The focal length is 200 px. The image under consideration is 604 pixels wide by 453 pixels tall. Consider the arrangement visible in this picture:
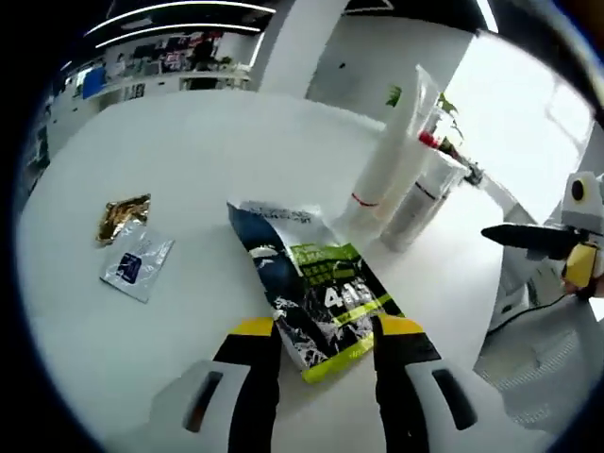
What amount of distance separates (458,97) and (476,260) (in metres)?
2.202

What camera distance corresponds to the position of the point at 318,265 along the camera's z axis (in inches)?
6.36

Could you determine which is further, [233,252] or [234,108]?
[234,108]

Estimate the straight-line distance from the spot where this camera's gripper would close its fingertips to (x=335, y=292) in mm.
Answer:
27

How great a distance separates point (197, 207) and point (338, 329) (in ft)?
0.562

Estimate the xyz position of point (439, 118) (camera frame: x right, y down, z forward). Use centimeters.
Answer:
(13.2, -12.9, 17.0)

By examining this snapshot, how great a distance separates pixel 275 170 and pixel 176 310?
217 mm

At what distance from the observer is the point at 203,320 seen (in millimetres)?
107

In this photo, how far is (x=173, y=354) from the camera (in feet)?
0.267

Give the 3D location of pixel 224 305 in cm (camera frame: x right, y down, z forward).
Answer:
(-6.9, 5.1, 12.1)

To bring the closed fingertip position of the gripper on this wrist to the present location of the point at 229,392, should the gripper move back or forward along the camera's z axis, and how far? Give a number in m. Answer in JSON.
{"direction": "back", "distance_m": 0.079}

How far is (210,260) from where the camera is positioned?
0.463 feet

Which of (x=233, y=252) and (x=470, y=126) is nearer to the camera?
(x=233, y=252)

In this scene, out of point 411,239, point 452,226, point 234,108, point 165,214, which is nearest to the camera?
point 165,214

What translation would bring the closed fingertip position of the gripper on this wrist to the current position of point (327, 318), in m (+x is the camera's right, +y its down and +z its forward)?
(0.006, 0.009, 0.004)

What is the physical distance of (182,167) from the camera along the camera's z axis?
206 millimetres

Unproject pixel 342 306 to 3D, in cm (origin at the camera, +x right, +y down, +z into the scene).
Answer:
(1.5, 5.4, 14.0)

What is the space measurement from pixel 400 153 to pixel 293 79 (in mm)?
2766

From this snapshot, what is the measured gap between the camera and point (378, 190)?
200 millimetres

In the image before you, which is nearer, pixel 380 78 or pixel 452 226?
pixel 452 226

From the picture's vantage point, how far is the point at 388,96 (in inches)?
78.36

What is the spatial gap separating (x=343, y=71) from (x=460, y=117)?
183.2 cm

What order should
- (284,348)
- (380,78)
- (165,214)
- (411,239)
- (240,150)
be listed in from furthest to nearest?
(380,78) → (240,150) → (411,239) → (165,214) → (284,348)

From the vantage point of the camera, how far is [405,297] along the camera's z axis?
0.179 metres

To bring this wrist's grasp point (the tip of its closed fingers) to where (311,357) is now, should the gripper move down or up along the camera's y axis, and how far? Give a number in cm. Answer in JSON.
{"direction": "down", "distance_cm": 2.7}

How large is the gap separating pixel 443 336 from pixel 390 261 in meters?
0.103

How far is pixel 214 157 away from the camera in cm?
24.4
